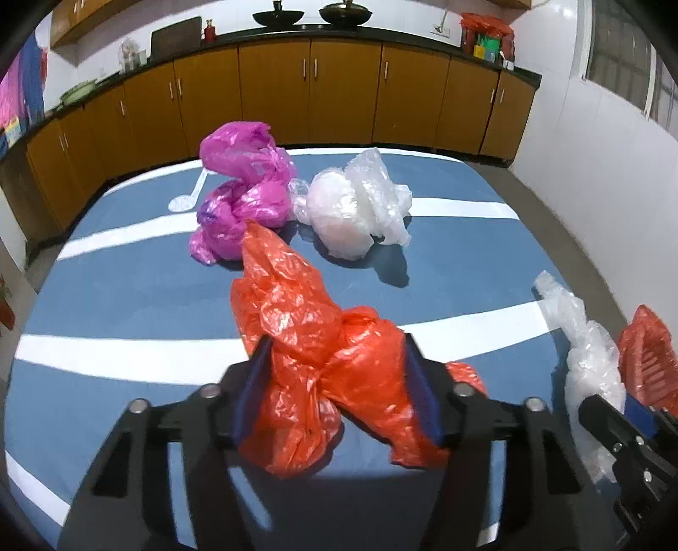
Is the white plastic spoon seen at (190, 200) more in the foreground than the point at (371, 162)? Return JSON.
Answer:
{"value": false}
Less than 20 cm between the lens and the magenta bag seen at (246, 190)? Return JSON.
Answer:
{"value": true}
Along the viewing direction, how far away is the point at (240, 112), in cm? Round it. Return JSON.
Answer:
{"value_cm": 114}
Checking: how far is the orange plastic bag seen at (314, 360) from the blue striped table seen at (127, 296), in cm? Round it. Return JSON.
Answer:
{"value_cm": 16}
